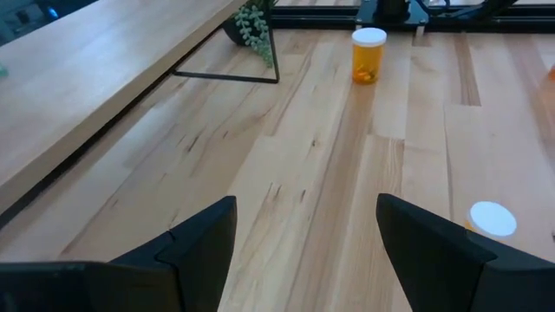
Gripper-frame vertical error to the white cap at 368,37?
8.0 centimeters up

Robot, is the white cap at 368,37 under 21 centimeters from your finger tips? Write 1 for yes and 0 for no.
0

